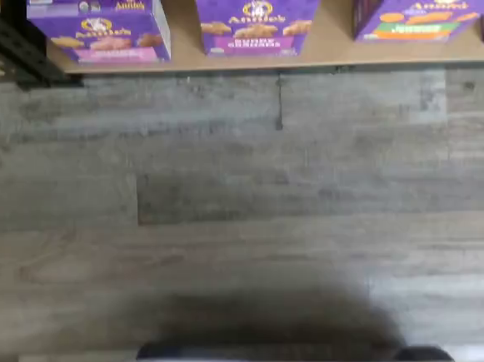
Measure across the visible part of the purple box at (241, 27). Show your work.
True span ≈ 13.5 cm
Endpoints: (202, 27), (309, 27)
Apparent span = 309 − 202 = 107 px
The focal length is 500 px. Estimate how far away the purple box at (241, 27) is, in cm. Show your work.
Depth = focal length × true span / apparent span = 500 × 13.5 / 107 = 63.1 cm
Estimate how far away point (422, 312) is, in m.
0.799
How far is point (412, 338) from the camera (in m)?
0.798
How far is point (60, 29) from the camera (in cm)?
58.7
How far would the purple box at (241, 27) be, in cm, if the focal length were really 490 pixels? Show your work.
Depth = focal length × true span / apparent span = 490 × 13.5 / 107 = 61.8 cm
